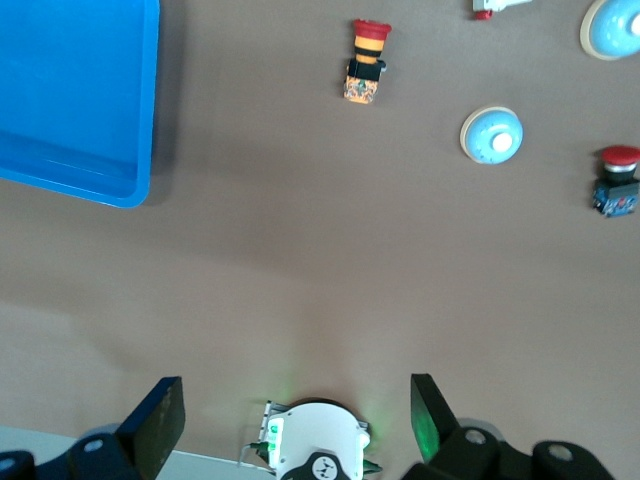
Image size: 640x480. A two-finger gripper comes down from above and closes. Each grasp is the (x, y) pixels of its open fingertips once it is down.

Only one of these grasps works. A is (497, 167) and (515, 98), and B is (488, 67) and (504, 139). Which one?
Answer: A

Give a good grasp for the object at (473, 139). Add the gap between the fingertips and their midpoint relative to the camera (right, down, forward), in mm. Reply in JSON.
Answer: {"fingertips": [[465, 164], [517, 101]], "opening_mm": 85, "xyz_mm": [191, -122, 437]}

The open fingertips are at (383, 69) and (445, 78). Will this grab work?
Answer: No

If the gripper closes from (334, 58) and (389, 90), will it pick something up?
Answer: Yes

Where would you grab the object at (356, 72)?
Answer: [[339, 58], [394, 66]]

